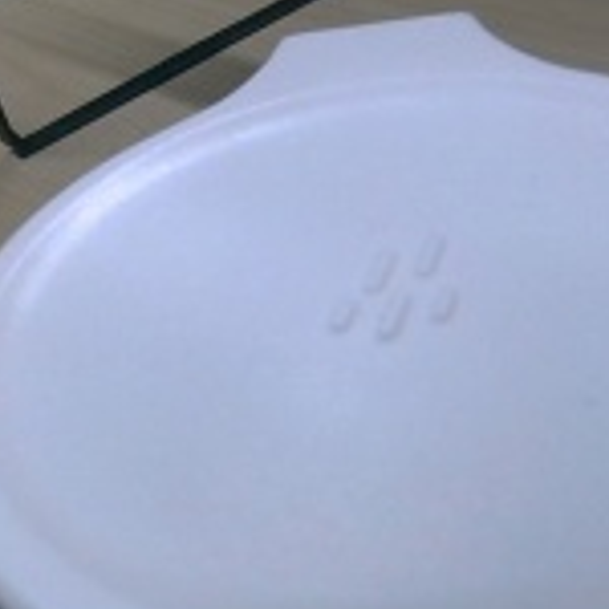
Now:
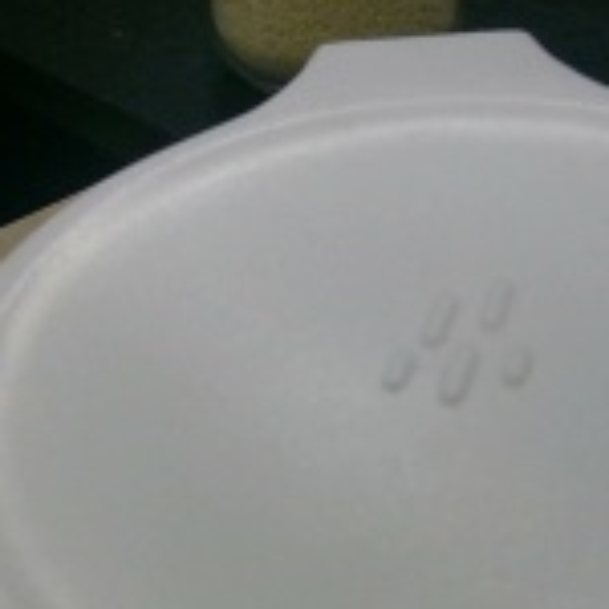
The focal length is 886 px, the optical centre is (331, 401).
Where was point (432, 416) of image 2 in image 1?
moved
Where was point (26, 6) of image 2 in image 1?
out of view
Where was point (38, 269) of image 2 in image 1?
moved
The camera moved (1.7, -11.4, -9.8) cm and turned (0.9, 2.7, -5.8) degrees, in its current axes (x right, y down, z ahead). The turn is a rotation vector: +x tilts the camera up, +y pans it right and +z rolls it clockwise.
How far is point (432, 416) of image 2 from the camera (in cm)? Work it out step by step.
Match in image 1: it moved, so can't triangulate
Depth by eye ≈ 7.6 cm
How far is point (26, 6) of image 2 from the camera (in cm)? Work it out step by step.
Match in image 1: out of view, so can't triangulate
Depth by eye ≈ 27.7 cm
